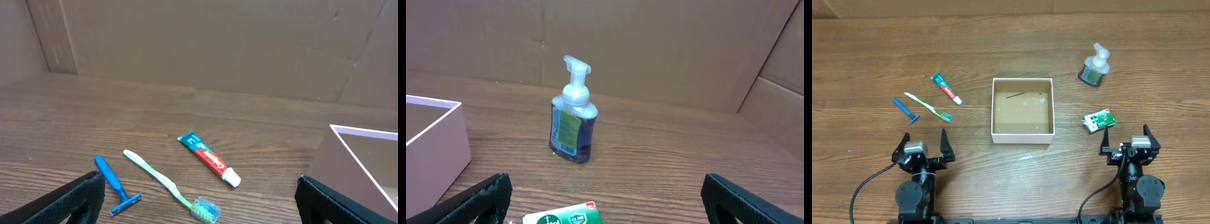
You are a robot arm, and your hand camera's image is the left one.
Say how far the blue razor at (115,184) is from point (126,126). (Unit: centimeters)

17.3 centimetres

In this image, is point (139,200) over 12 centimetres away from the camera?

Yes

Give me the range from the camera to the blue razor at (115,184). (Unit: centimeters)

27.1 centimetres

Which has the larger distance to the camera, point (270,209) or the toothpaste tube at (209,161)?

The toothpaste tube at (209,161)

